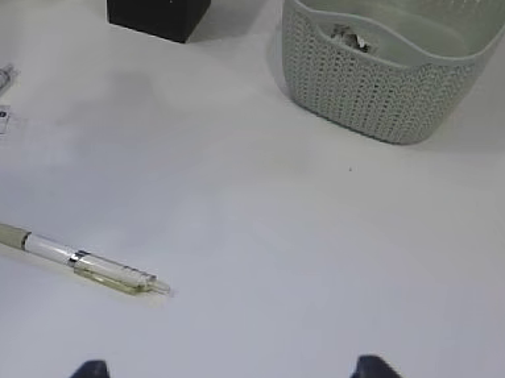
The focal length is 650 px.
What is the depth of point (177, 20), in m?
0.541
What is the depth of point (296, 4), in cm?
44.5
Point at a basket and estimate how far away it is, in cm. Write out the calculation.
Position in the image: (392, 54)
Endpoints: (282, 47), (495, 47)
Size in the image = 495 − 282 = 213 px
True size ≈ 14.7 cm
Distance = focal length × true size ÷ size in the image = 650 × 14.7 ÷ 213 = 44.9 cm
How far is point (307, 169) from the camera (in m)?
0.476
